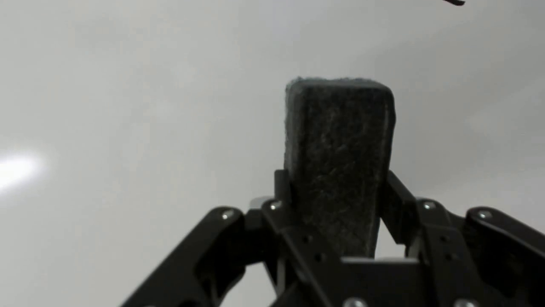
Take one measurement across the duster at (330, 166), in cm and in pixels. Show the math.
Physical size ≈ 5.2 cm
Edge pixels: (284, 165), (388, 168)
Size in pixels = sqrt((388 - 284)^2 + (168 - 165)^2) = 104 px
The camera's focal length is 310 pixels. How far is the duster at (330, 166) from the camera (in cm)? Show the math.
Depth = focal length * physical size / size in pixels = 310 * 5.2 / 104 = 15.5 cm
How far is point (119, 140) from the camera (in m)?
0.32
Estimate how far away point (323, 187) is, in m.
0.15
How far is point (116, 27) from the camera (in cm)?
32.1
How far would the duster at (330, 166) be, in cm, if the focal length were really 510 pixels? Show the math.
Depth = focal length * physical size / size in pixels = 510 * 5.2 / 104 = 25.5 cm
